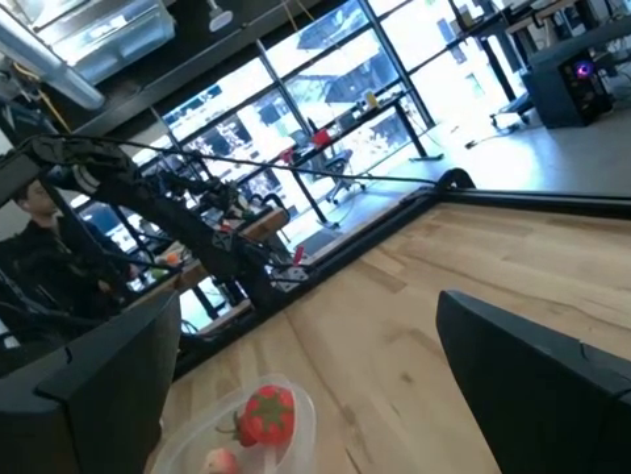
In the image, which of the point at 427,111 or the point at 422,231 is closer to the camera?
the point at 422,231

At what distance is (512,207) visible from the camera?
62.2 centimetres

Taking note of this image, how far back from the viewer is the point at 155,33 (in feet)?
12.084

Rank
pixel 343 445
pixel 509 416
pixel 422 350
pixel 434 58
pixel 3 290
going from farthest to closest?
pixel 434 58 > pixel 3 290 > pixel 422 350 > pixel 343 445 > pixel 509 416

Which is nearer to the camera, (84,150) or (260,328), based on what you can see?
(84,150)

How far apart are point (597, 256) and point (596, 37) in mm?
3291

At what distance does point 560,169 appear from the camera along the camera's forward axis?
8.770ft

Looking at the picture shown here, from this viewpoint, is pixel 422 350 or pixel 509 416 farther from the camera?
pixel 422 350

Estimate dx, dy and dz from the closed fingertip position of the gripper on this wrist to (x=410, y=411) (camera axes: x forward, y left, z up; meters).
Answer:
(0.268, -0.080, -0.133)

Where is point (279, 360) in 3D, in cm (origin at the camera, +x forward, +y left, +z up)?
(59.0, 5.1, -17.0)

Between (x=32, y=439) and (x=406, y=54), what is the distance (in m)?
4.538

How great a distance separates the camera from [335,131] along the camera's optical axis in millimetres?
4103

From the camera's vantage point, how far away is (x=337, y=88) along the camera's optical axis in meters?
4.098

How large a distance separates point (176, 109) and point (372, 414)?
404.1cm

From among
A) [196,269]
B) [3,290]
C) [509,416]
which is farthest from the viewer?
[196,269]

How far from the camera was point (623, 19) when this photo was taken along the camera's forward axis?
2.808m

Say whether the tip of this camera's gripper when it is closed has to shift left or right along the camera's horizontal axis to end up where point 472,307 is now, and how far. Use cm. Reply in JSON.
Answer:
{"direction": "right", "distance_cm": 3.3}

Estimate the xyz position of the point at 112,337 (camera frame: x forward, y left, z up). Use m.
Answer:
(0.074, 0.037, -0.018)

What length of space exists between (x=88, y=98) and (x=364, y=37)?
8.365 ft

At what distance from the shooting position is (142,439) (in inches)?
3.16

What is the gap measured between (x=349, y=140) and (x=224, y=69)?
1357 millimetres

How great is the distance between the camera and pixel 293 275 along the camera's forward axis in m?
0.792

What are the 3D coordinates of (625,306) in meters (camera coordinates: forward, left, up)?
(0.359, -0.245, -0.055)

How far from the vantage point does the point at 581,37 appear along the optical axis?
3.059m

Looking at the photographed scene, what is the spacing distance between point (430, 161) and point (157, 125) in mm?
2614

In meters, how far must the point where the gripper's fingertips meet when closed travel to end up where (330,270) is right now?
0.668

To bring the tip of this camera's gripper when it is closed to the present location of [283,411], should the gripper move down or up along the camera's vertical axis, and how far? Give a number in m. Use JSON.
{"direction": "down", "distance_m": 0.147}
